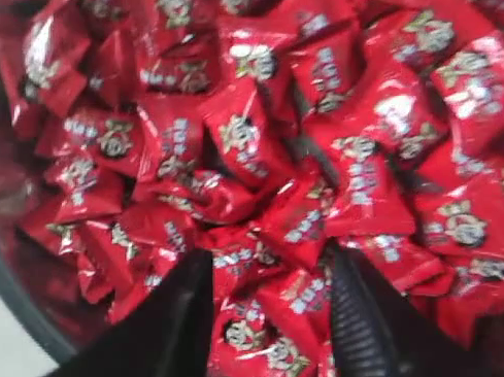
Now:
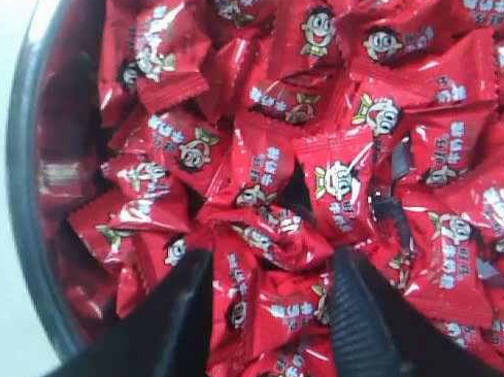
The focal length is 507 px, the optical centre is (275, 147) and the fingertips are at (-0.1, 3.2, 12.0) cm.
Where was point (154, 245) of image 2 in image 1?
[98, 231]
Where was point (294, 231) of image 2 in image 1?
[214, 188]
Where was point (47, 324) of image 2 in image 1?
[29, 322]
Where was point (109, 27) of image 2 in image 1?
out of view
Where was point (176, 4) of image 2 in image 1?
[47, 18]
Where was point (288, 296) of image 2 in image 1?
[226, 246]
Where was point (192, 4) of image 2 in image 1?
[61, 14]
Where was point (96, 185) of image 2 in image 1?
[44, 193]
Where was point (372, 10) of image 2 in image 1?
out of view
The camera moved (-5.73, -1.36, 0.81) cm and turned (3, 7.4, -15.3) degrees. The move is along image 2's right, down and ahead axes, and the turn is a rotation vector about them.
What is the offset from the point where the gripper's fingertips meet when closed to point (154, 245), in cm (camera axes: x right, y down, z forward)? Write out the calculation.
Same point in image 1: (98, 231)
Lens distortion: small
With the camera's turn undone = (98, 231) rotated by (-3, -7.4, 15.3) degrees = (-2, 202)
Parallax in x = -2 - 154 = -156 px
Pixels from centre = -2 - 275 = -277 px
Depth = (focal length * move right - pixels from centre * move ahead) / parallax = (507 * (-5.73) - (-277) * 0.81) / (-156) = (-2905.11 - (-224.37)) / (-156) = -2680.74 / (-156) = 17.2 cm
Right of the camera = (x - centre x) * depth / focal length = (154 - 275) * 17.2 / 507 = -4.1 cm
Down from the camera = (y - centre y) * depth / focal length = (245 - 147) * 17.2 / 507 = 3.3 cm
Offset = (right, down, depth) - fingertips = (-4.1, 3.3, 17.2) - (-0.1, 3.2, 12.0) = (-4.0, 0.1, 5.2) cm
Between the fingers? no
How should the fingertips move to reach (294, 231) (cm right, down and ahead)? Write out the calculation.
Same point in image 1: (214, 188)
Lens distortion: small
With the camera's turn undone = (214, 188) rotated by (-3, -7.4, 15.3) degrees = (134, 189)
Parallax in x = 134 - 294 = -160 px
Pixels from centre = 134 - 275 = -141 px
Depth = (focal length * move right - pixels from centre * move ahead) / parallax = (507 * (-5.73) - (-141) * 0.81) / (-160) = (-2905.11 - (-114.21)) / (-160) = -2790.9 / (-160) = 17.4 cm
Right of the camera = (x - centre x) * depth / focal length = (294 - 275) * 17.4 / 507 = 0.7 cm
Down from the camera = (y - centre y) * depth / focal length = (231 - 147) * 17.4 / 507 = 2.9 cm
Offset = (right, down, depth) - fingertips = (0.7, 2.9, 17.4) - (-0.1, 3.2, 12.0) = (0.8, -0.3, 5.4) cm
Between the fingers? no
